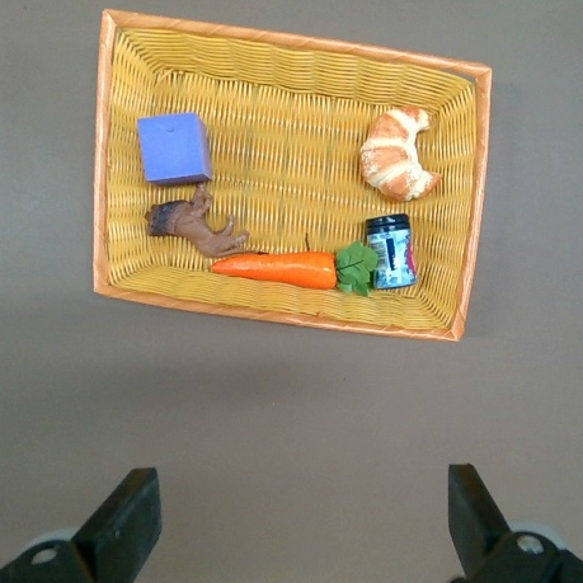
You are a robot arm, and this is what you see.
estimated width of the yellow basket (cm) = 39.6
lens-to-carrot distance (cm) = 54.5
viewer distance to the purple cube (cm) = 49.8
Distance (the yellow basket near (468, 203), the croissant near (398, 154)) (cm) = 9.0
